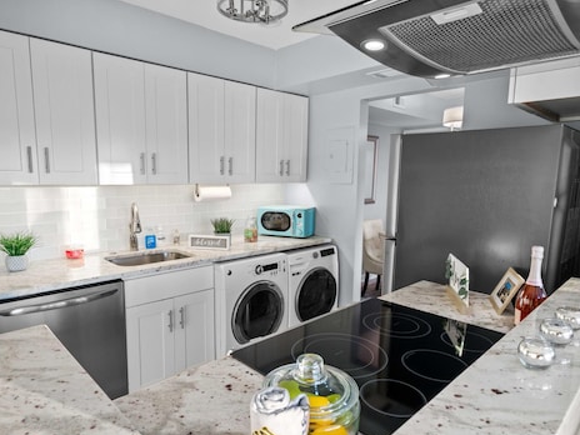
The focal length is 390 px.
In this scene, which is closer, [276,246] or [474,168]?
[474,168]

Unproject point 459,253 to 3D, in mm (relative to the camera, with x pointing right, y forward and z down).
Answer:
(862, 2013, 183)

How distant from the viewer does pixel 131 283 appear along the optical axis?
2.33 m

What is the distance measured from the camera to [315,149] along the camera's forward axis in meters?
3.96

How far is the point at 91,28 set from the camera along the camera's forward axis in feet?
8.49

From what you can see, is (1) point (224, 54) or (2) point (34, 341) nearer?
(2) point (34, 341)

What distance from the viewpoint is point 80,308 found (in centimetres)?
210

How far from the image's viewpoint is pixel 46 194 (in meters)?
2.58

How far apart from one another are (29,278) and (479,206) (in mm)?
2427

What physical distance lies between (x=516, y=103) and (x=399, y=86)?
143cm

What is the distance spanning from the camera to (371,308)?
1.64 m

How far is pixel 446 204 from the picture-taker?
2058 millimetres

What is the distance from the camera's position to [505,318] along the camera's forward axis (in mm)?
1553

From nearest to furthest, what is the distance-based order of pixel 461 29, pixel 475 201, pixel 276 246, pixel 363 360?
pixel 461 29
pixel 363 360
pixel 475 201
pixel 276 246

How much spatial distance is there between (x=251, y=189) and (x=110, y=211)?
142 cm

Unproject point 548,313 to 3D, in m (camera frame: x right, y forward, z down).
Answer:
(0.82, 1.25, 0.30)

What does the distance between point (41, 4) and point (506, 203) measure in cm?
286

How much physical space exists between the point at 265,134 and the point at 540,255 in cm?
261

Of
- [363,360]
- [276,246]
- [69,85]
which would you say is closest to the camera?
[363,360]

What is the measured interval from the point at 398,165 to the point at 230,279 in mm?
1385

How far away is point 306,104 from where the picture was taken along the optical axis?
154 inches

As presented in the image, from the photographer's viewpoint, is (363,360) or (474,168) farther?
(474,168)

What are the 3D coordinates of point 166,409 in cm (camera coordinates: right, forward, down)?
(-28, 87, 44)
